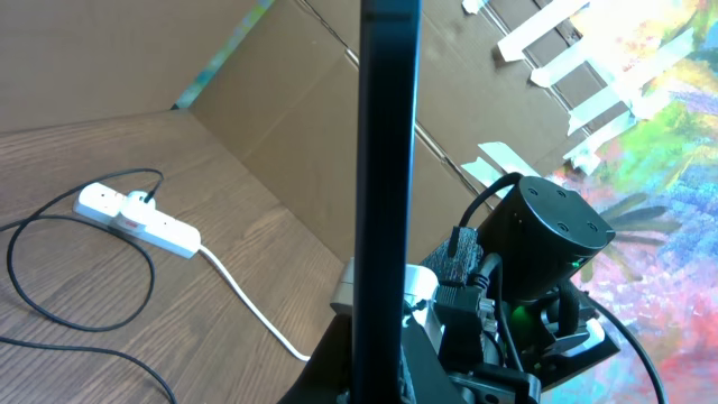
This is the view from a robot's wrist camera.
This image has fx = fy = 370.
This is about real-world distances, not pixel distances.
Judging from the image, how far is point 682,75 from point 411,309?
Approximately 106.0 centimetres.
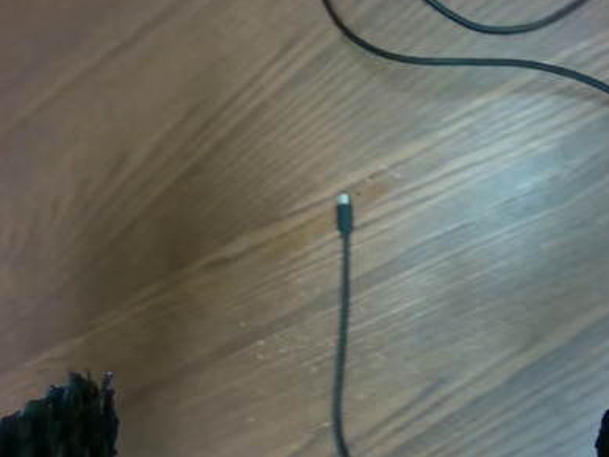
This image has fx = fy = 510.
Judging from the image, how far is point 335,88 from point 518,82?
Approximately 13.5 centimetres.
